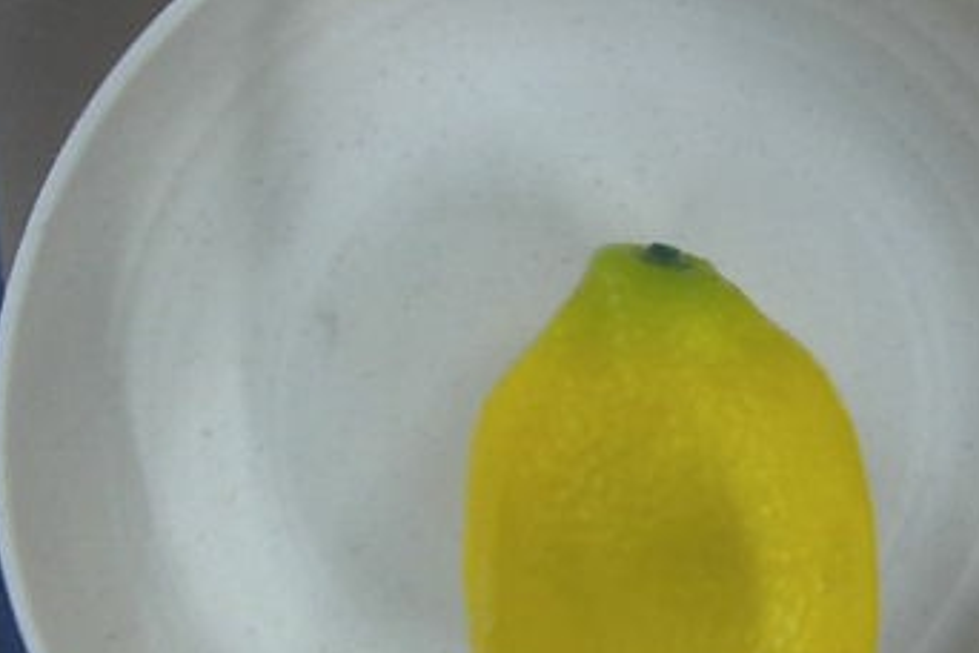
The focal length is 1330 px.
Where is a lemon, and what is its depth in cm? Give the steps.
Position in the image: (668, 537)
Edge pixels: (465, 551), (871, 551)
Span in pixels = 871 - 465 = 406 px
True span ≈ 5.8 cm
Depth = focal length * true span / span in pixels = 1330 * 5.8 / 406 = 19.0 cm
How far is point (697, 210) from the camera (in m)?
0.230
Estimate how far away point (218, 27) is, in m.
0.203
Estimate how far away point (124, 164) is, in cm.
20.9
